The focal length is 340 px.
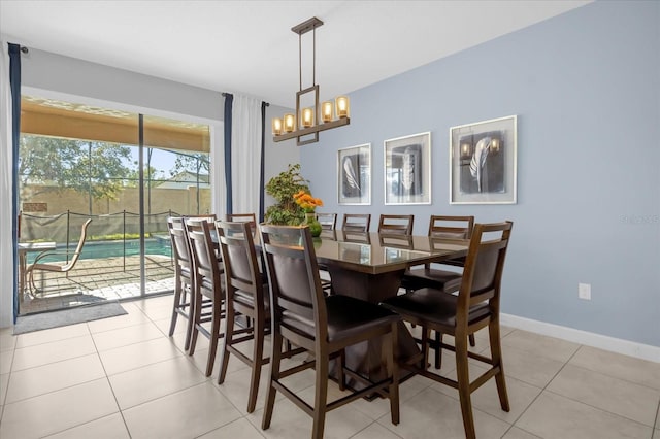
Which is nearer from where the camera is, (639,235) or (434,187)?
(639,235)

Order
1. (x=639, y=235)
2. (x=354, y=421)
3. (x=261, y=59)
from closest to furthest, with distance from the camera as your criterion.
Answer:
(x=354, y=421) < (x=639, y=235) < (x=261, y=59)

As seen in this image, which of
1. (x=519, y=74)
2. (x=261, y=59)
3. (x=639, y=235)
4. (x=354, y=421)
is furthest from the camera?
(x=261, y=59)

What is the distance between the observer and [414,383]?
205 centimetres

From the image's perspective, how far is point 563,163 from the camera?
109 inches

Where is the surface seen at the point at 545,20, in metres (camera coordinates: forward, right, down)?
(2.83, 1.81, -1.68)

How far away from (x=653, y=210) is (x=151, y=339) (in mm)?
3945

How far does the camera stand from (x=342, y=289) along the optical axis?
7.54 feet

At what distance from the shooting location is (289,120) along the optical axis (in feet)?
10.5

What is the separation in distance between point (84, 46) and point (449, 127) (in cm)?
371

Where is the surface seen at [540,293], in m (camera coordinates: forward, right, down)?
(2.93, 1.84, 0.64)

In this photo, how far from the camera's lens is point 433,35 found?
3096 millimetres

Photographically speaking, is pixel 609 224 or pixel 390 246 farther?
pixel 609 224

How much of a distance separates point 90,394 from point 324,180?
3783mm

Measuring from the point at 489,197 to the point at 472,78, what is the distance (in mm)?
1190

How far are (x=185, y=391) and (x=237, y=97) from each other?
12.7 feet

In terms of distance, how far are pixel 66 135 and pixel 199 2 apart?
2602mm

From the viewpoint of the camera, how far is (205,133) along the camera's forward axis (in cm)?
479

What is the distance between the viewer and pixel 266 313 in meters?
1.95

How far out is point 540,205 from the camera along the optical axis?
9.55ft

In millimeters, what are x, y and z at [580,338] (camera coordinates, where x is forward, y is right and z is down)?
(2691, 1998, 952)

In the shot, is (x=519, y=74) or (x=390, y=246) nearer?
(x=390, y=246)

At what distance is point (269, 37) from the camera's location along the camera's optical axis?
10.3ft
